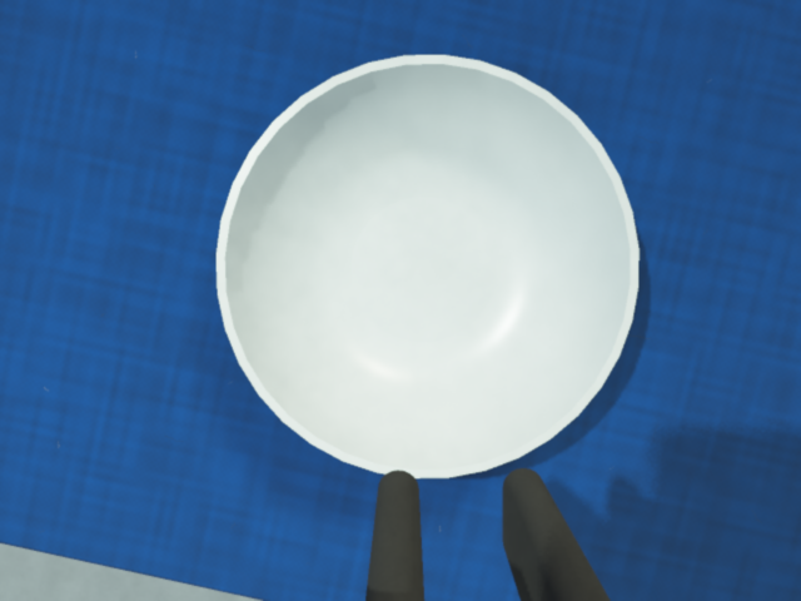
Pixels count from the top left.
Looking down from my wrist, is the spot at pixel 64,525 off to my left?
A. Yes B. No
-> A
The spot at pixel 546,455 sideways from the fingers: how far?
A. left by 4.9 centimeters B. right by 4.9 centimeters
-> B
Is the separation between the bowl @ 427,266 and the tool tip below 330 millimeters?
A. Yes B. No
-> A
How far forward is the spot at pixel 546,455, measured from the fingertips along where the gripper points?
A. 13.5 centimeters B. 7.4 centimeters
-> A
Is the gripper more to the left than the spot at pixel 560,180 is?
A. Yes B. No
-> A
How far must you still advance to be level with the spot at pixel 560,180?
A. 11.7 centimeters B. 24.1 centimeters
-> A
